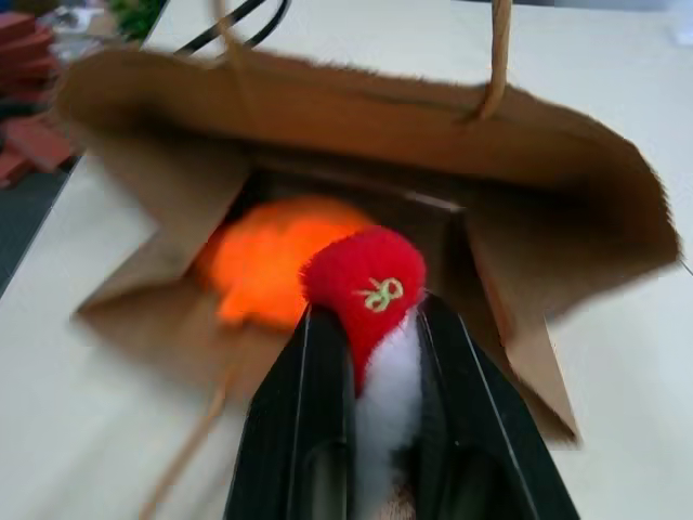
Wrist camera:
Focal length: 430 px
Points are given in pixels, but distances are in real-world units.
Please give distance of point (167,336) from point (238,282). Roughly is fine.
=> 4 cm
If I drew a straight line from point (409,466) to point (377,330), how long would it be? Roughly is fine.
=> 2 cm
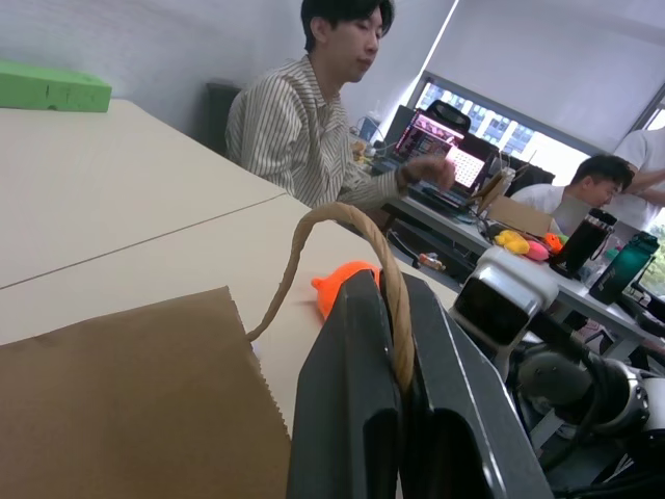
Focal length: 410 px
Please give distance of point (562,376) from point (308,220). Roughly is fine.
=> 30 cm
If I drew a straight line from point (417,339) to point (646,342), how long would it be? Roughly is fine.
=> 127 cm
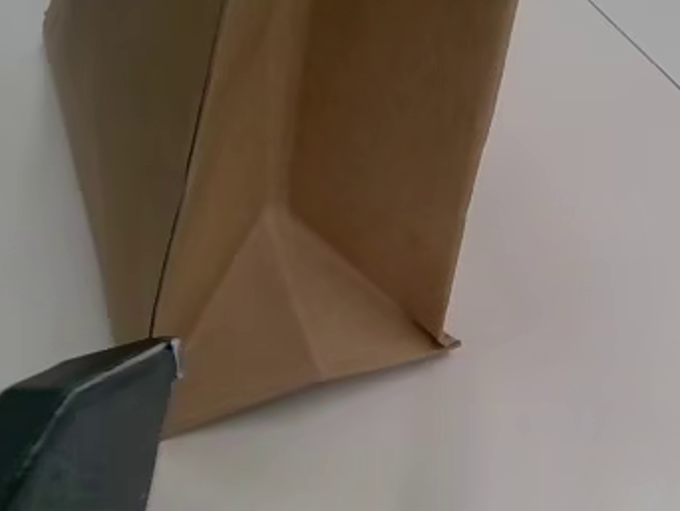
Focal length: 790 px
Please give distance of point (454,22) from point (390,412). Roughly is fine.
=> 11 cm
If I drew a straight line from point (458,323) to point (299,100), how long would it be? Roughly is fine.
=> 9 cm
